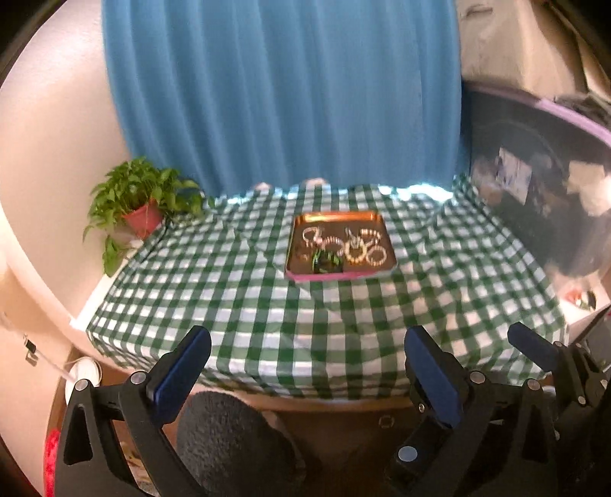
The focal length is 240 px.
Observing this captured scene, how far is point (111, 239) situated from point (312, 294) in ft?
2.461

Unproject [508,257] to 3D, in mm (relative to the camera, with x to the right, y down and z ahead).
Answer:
(550, -3, 463)

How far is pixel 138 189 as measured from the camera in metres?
0.610

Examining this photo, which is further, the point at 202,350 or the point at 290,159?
the point at 290,159

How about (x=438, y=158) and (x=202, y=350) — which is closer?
(x=202, y=350)

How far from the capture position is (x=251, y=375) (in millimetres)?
375

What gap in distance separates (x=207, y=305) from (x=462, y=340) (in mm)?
531

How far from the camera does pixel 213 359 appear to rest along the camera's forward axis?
1.272ft

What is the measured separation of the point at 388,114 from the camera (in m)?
0.586

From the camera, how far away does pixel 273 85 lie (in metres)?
0.575

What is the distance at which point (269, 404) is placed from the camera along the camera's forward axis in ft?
2.284

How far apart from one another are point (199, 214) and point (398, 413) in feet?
3.355

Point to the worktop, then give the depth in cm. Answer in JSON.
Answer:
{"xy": [267, 306], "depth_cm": 47.1}

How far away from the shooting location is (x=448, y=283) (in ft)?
1.454

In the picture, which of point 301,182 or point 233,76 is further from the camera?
point 301,182

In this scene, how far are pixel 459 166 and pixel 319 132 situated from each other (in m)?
0.542

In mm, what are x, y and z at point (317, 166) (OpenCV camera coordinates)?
(41, -340, 818)

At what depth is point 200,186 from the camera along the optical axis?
802 millimetres
